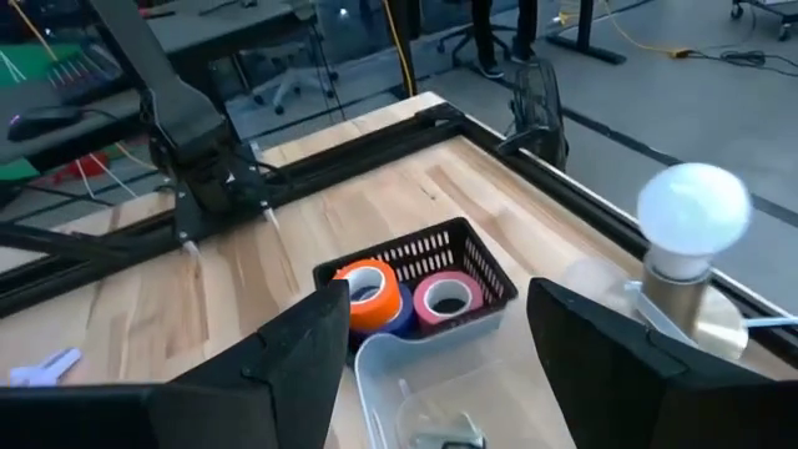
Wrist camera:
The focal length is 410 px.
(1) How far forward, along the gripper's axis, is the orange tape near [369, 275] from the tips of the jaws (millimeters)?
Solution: 238 mm.
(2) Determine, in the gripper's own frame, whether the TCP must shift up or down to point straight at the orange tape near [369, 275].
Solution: Down.
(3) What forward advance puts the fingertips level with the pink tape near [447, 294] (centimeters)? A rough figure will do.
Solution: 24 cm.
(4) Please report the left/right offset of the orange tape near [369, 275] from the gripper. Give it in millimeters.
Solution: Left 46 mm.
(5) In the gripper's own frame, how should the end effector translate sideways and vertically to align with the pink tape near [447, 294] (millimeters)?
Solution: Right 25 mm, down 141 mm.
